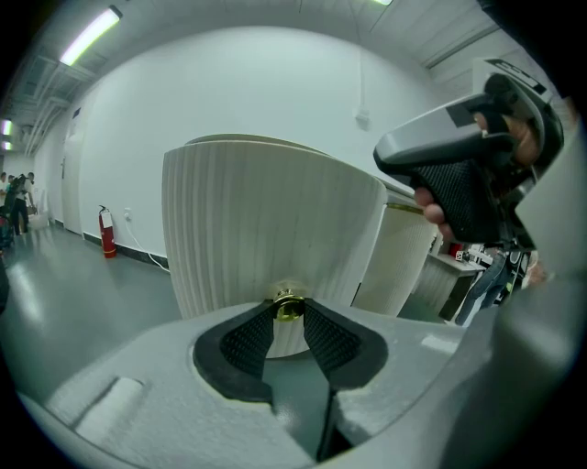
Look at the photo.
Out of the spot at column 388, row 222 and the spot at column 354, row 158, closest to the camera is the spot at column 388, row 222.
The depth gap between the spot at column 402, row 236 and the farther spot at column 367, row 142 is 22.9 cm.
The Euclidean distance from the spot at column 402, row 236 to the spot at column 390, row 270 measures 19.3 cm.
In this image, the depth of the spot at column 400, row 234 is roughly 56.9 cm.
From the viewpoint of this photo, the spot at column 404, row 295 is 59.6 cm away.
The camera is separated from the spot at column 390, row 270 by 62.9 cm.
